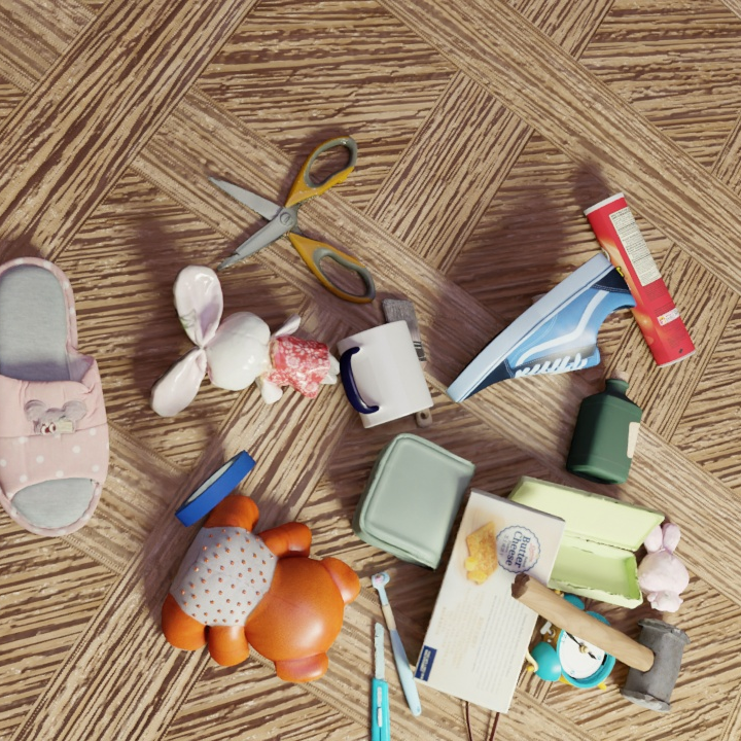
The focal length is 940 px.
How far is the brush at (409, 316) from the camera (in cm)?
106.4
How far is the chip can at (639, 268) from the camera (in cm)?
116.3
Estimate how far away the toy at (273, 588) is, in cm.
93.9
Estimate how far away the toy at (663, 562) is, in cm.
111.7
